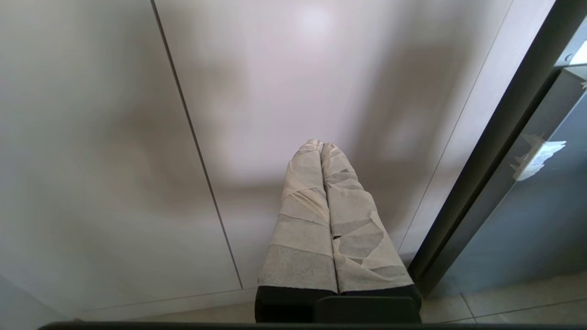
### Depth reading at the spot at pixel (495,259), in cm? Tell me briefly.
I'd estimate 81.8 centimetres.

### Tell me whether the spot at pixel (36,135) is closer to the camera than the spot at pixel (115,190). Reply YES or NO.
YES.

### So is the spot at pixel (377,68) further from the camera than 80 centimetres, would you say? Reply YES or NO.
NO.

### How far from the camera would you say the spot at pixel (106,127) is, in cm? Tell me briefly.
Around 42.4 centimetres.

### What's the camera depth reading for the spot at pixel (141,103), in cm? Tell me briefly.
Estimated at 40.8 centimetres.

